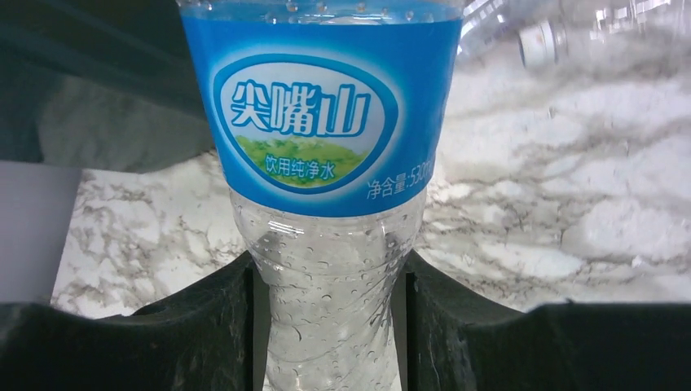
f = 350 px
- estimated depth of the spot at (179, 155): 0.448 m
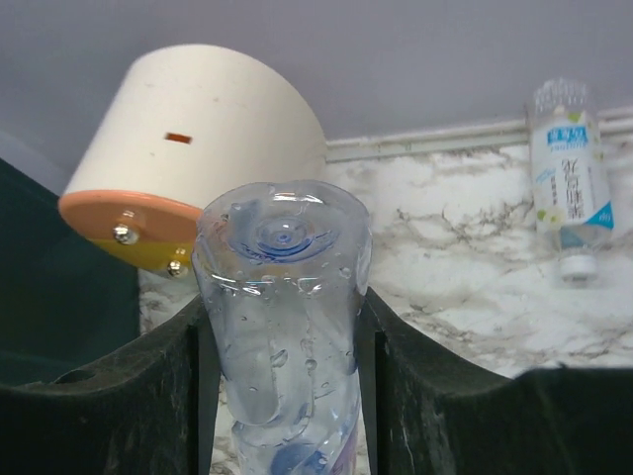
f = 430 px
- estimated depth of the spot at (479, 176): 0.497 m
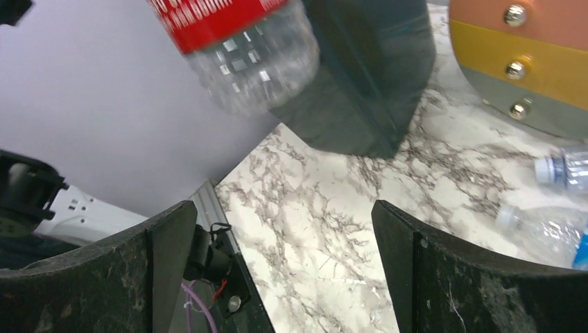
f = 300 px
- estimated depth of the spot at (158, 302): 0.107 m
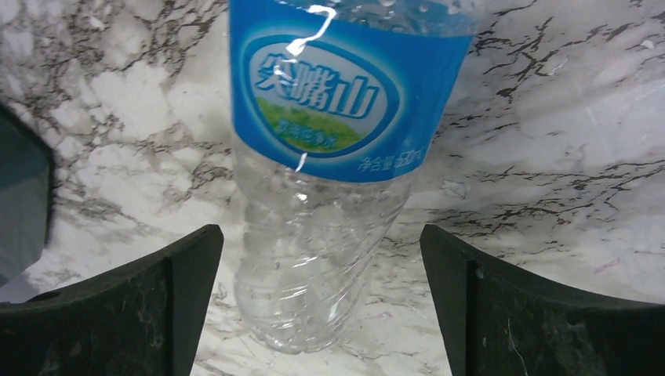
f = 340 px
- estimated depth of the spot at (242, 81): 0.084 m
